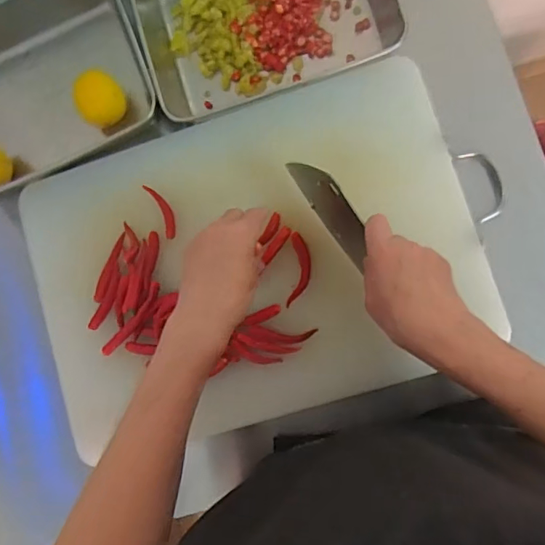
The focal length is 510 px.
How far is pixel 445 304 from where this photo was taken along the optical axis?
1.253ft

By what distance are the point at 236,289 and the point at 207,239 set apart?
0.05 meters

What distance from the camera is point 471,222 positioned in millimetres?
502

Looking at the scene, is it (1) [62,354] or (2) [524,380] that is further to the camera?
(1) [62,354]

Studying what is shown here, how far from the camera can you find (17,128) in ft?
1.98

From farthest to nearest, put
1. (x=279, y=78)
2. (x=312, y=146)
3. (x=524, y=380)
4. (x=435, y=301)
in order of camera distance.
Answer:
(x=279, y=78) → (x=312, y=146) → (x=435, y=301) → (x=524, y=380)

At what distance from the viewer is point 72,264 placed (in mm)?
560

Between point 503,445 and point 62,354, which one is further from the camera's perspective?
point 62,354

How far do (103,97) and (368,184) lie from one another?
29.1cm

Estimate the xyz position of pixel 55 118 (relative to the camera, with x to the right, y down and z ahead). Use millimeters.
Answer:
(-254, -180, 598)

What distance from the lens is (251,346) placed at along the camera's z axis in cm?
50.8

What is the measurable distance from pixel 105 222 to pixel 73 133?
0.13 meters

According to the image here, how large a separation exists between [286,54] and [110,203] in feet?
0.82

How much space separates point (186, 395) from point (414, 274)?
0.20m

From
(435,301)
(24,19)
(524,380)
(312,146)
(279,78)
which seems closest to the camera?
(524,380)

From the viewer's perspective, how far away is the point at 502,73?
0.51 meters

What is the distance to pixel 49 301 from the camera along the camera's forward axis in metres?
0.54

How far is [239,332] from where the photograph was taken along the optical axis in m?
0.51

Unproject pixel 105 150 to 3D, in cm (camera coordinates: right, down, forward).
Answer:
(-18.4, -13.4, 56.0)

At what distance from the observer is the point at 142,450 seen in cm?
35.3

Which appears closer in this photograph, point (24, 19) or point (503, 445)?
point (503, 445)

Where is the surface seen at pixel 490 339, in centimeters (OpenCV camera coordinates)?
(15.6, 4.8, 36.5)

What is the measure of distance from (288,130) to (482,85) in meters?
0.20
